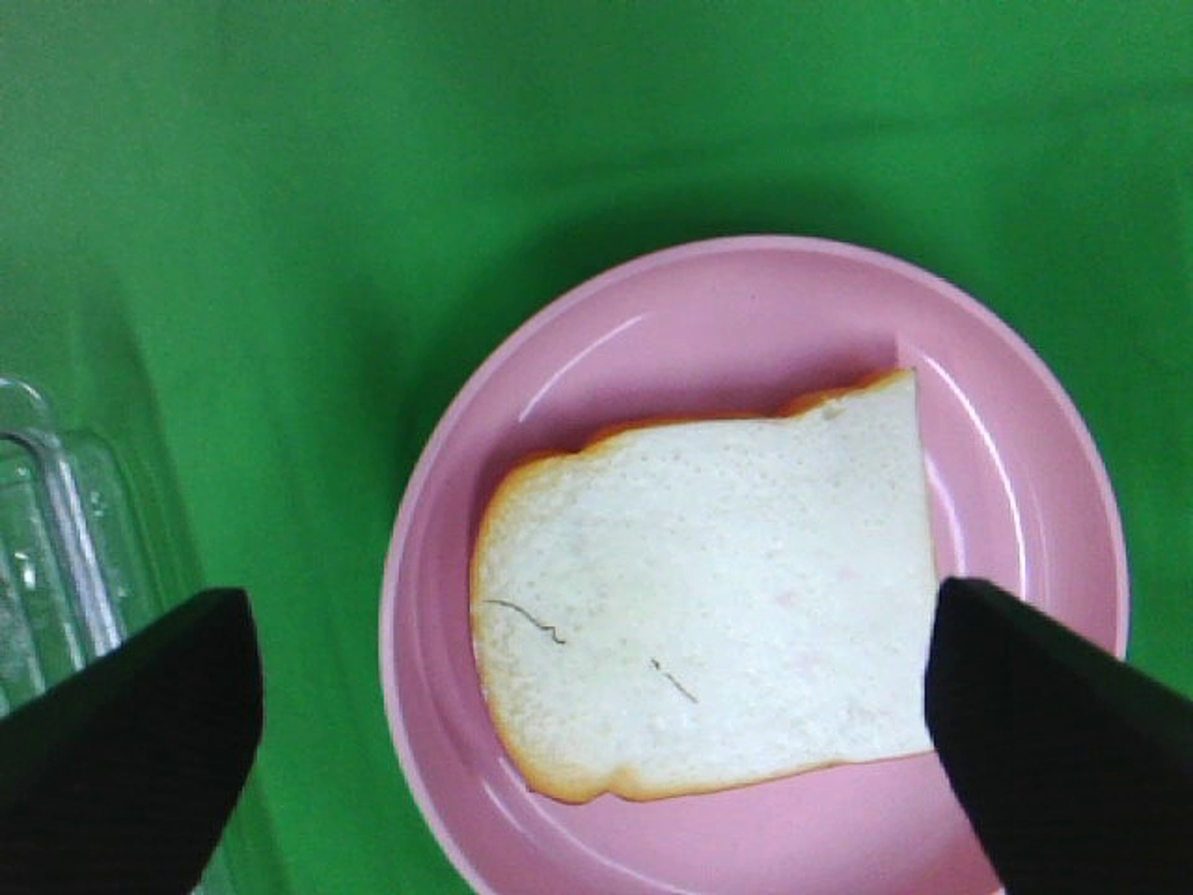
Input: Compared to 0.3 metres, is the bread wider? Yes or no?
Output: no
